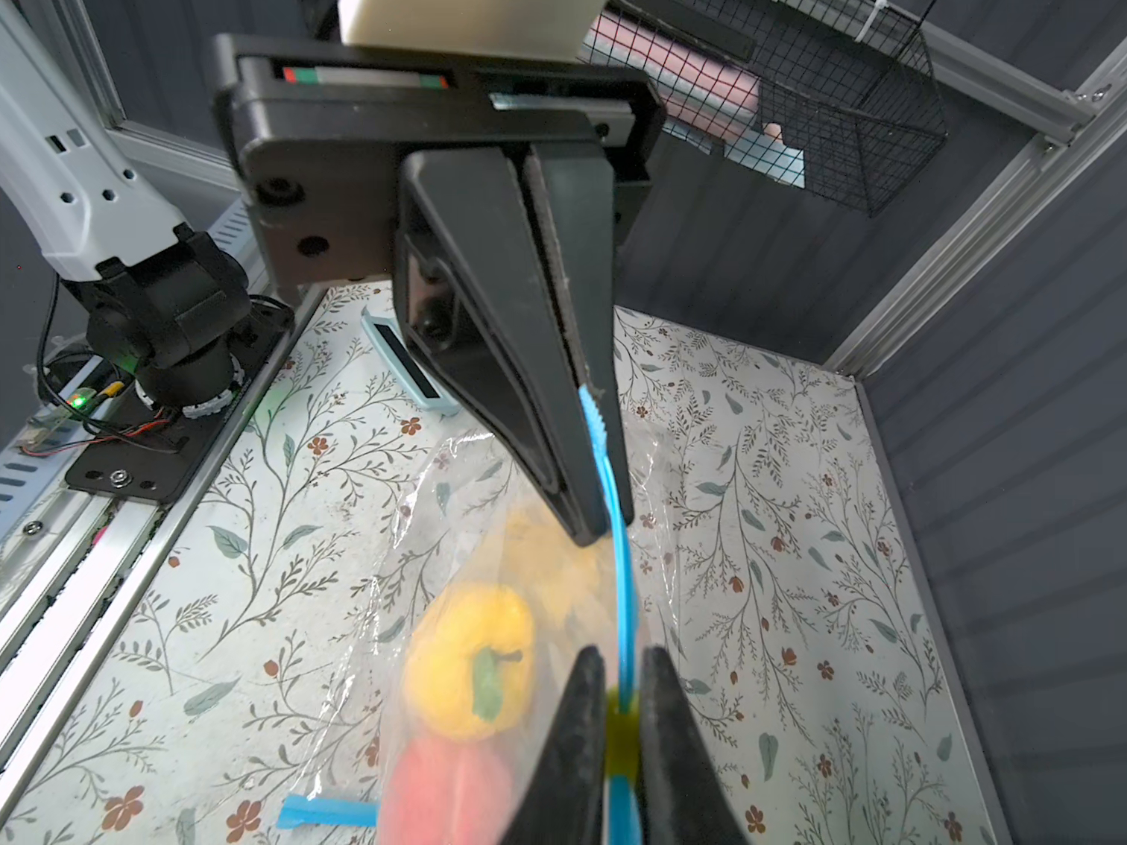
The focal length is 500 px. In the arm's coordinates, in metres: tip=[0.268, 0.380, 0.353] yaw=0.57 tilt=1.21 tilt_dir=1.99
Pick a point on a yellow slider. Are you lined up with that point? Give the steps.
Yellow slider: pixel (620, 724)
Where the gripper would land if lowered straight down: (446, 802)
Gap right in the image ~ -0.005 m (measured in the arm's xy plane; from this camera angle, the point appears right of the landing spot)
Gap up in the image ~ -0.010 m (measured in the arm's xy plane; from this camera angle, the point appears above the landing spot)
Image right, in the arm's axes = (cos(yaw), sin(yaw)) = (cos(0.57), sin(0.57)) = (0.842, 0.540)
Image up, in the arm's axes = (-sin(yaw), cos(yaw)) = (-0.540, 0.842)
Move = gap right * image right + gap up * image up = -0.005 * (0.842, 0.540) + (-0.010) * (-0.540, 0.842) = (0.001, -0.011) m
Target = tip + move = (0.268, 0.380) + (0.001, -0.011) = (0.269, 0.369) m
Distance to move = sqrt(0.001**2 + (-0.011)**2) = 0.011 m
Lined up (within 0.02 m)? 0.011 < 0.02, so yes
